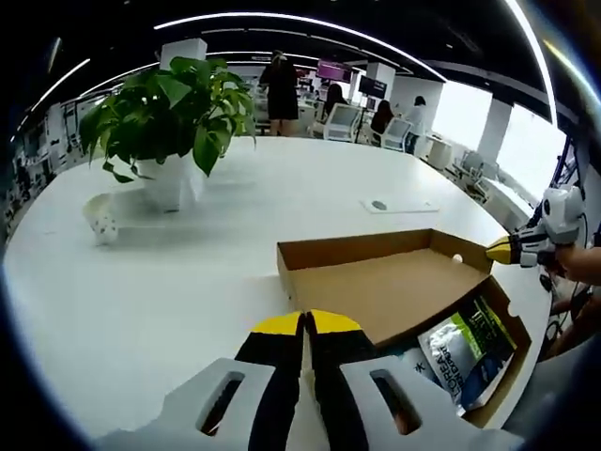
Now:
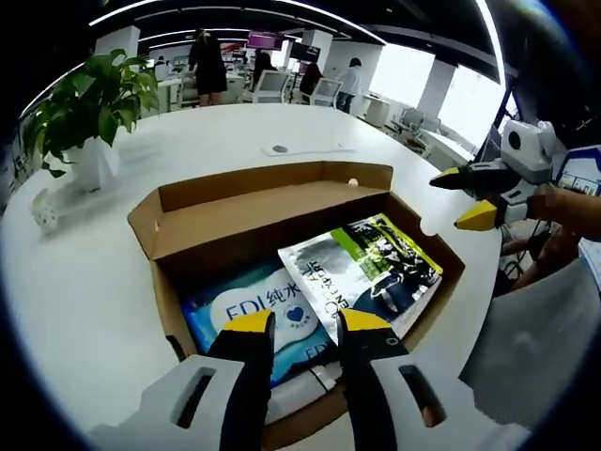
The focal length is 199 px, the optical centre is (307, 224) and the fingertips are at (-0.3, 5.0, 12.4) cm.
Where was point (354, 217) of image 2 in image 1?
[465, 301]
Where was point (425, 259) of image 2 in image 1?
[507, 338]
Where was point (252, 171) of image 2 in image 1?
[370, 237]
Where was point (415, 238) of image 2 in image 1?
[502, 318]
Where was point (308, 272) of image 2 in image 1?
[439, 356]
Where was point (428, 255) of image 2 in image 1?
[509, 333]
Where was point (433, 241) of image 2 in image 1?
[514, 321]
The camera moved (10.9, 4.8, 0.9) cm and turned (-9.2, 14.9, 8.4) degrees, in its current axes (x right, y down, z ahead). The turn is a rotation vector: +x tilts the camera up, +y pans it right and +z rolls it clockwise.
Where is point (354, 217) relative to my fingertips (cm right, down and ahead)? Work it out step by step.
In image 1: (465, 301)
Lens distortion: too large to triangulate
Depth ≈ 24.6 cm
Right of the camera ≈ 6.0 cm
Down from the camera ≈ -0.9 cm
From the fingertips = (right, down, depth) - fingertips = (6.0, -0.9, 24.6) - (-0.3, 5.0, 12.4) = (6.3, -5.9, 12.2) cm
Between the fingers? no
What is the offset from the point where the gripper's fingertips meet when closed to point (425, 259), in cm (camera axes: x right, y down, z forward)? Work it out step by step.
In image 1: (507, 338)
Lens distortion: too large to triangulate
Depth ≈ 21.0 cm
Right of the camera ≈ 14.6 cm
Down from the camera ≈ 4.3 cm
From the fingertips = (right, down, depth) - fingertips = (14.6, 4.3, 21.0) - (-0.3, 5.0, 12.4) = (14.9, -0.7, 8.6) cm
Between the fingers? no
